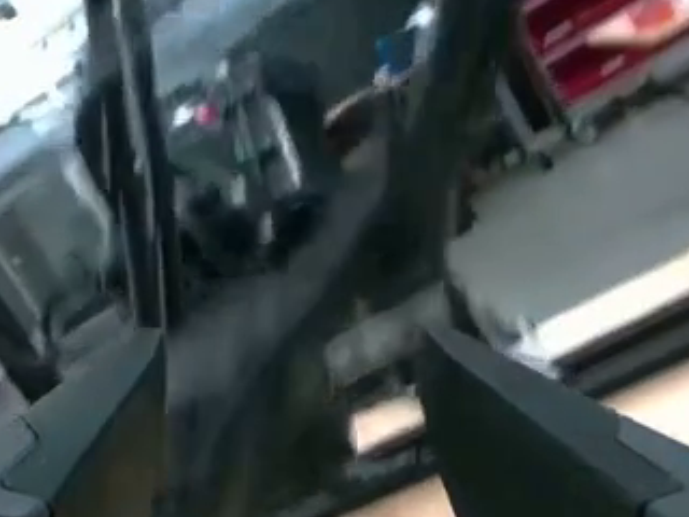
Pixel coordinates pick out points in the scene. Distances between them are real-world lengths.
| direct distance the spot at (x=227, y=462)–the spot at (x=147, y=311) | 7 cm |
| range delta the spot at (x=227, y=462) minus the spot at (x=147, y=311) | -4 cm |
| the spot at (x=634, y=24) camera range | 225 cm |
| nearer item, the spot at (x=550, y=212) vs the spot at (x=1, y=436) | the spot at (x=1, y=436) |
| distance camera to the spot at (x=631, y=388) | 63 cm |
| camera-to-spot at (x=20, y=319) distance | 66 cm |
